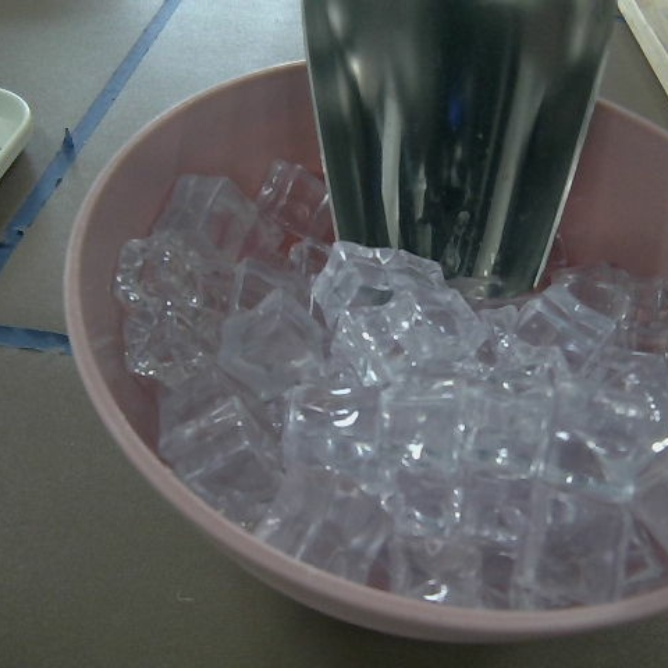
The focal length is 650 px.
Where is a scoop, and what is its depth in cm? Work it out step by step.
Location: (461, 125)
Endpoints: (322, 148), (581, 148)
Span in pixels = 581 - 322 = 259 px
True span ≈ 8.5 cm
Depth = focal length · true span / span in pixels = 650 · 8.5 / 259 = 21.3 cm
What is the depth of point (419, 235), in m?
0.226
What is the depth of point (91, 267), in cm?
16.3
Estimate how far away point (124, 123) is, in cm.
35.7
